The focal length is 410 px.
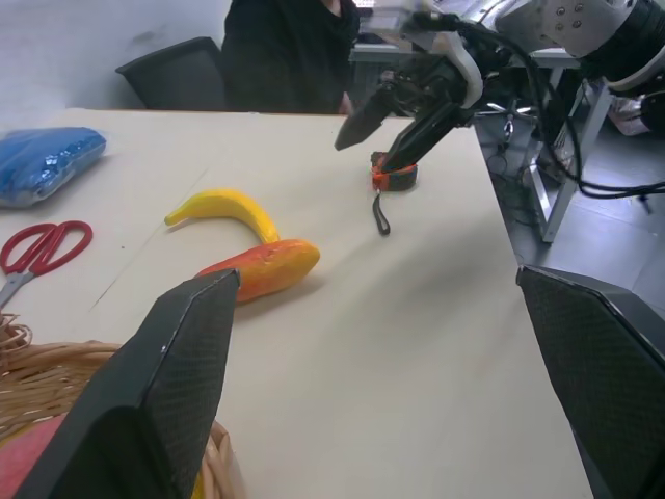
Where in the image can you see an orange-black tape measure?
[394, 176]

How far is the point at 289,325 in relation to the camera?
350 mm

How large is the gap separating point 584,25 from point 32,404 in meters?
0.444

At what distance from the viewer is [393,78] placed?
1.056ft

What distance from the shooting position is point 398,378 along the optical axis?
0.305 m

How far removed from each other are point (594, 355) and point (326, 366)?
0.260 metres

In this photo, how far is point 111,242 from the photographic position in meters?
0.477

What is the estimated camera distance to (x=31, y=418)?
24.2 cm

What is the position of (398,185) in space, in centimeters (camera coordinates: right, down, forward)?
(8.7, -8.3, 51.6)

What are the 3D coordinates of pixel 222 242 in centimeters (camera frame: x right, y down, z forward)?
(-11.7, -1.0, 45.8)

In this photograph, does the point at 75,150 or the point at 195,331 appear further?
the point at 75,150

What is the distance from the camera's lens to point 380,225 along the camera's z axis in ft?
1.507

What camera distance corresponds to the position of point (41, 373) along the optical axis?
9.01 inches

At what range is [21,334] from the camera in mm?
214

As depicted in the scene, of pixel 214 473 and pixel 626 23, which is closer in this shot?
pixel 214 473

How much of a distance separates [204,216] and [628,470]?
479mm

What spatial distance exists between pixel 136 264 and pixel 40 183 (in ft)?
0.701
